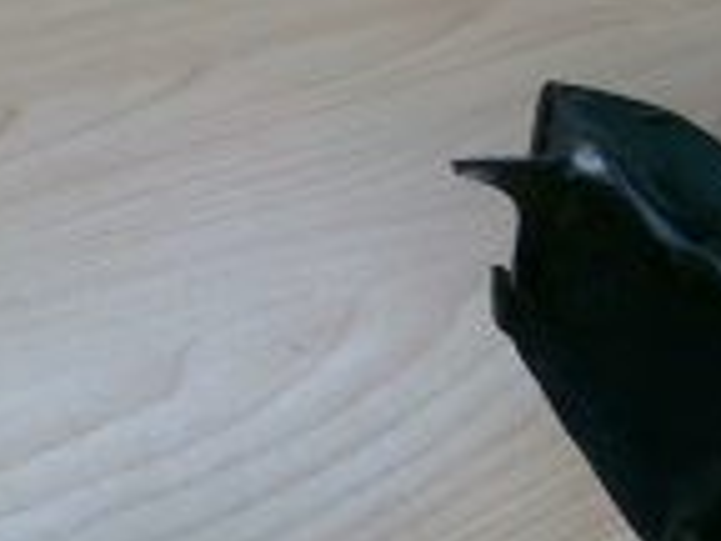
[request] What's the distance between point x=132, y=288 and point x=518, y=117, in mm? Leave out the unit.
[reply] 150
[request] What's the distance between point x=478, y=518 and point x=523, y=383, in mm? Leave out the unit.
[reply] 44
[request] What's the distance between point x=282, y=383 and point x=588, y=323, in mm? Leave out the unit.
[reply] 190
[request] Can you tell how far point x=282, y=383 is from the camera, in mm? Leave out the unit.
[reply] 286
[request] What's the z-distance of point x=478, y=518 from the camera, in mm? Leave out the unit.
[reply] 278
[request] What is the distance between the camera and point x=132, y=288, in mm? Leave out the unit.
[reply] 292
